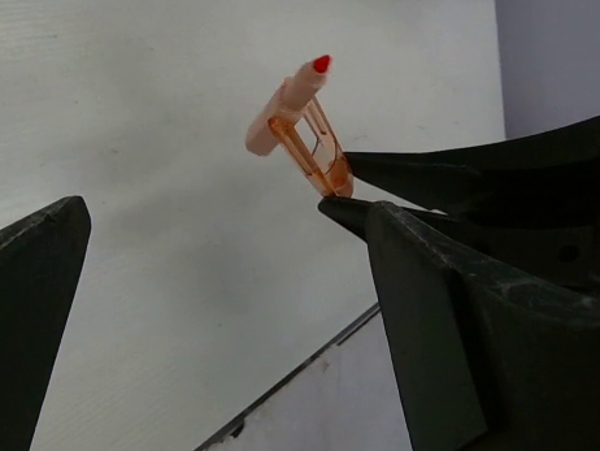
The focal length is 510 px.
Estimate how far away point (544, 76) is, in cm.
69.1
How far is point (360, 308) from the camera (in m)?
0.45
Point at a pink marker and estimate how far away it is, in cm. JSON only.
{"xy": [292, 105], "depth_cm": 20.0}
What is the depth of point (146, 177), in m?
0.30
